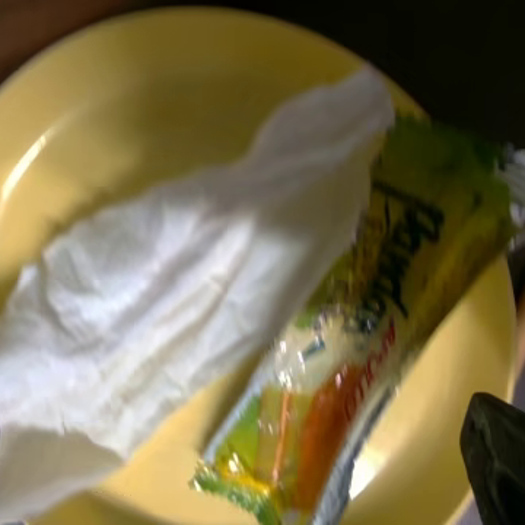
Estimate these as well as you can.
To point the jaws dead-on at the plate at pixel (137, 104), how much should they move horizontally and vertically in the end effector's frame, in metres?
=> left by 0.027 m and up by 0.054 m
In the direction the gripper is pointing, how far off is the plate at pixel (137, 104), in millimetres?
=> around 82 mm
